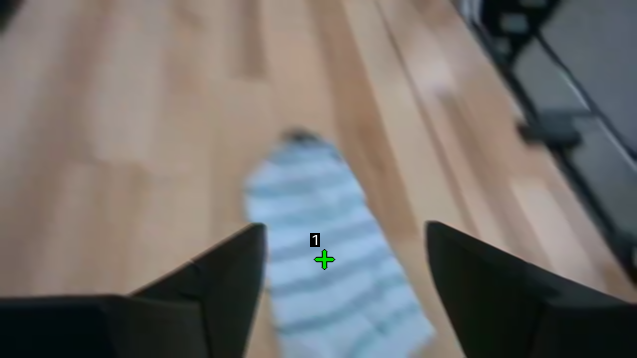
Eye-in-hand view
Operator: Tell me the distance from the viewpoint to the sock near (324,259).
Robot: 7.9 inches.
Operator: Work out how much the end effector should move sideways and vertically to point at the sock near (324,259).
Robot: Left by 0.3 inches, then down by 2.3 inches.
